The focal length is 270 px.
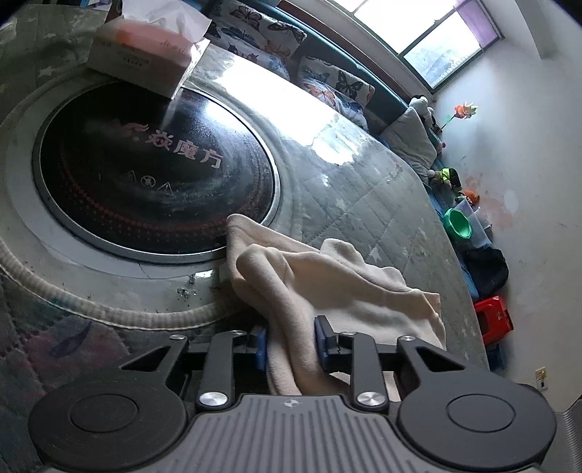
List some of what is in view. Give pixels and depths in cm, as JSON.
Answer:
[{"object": "cream garment", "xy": [327, 284], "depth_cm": 19.4}, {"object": "black round hotplate", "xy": [153, 178], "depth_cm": 18.3}, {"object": "tissue box", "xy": [146, 55], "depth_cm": 18.3}, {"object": "quilted table cover", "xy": [364, 204], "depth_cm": 35.9}]

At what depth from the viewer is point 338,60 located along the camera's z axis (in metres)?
1.509

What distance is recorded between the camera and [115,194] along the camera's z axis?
0.157m

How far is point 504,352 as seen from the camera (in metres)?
1.458

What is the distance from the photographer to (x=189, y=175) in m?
0.206

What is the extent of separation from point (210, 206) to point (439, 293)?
1.198 ft

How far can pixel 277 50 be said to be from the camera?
4.292ft

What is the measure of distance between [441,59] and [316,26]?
5.472ft

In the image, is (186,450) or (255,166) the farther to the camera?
(255,166)

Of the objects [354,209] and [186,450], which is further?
[354,209]

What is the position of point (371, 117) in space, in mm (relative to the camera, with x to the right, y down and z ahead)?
(624, -1085, 1859)

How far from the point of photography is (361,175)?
0.407m

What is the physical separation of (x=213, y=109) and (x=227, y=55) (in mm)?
223

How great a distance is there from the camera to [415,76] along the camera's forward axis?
7.289ft

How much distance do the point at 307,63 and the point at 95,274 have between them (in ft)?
6.017

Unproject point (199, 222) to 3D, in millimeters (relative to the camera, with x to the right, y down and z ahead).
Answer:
(-68, -25, 192)

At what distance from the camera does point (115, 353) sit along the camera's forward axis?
0.369 ft

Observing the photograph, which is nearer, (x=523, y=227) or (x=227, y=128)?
(x=227, y=128)
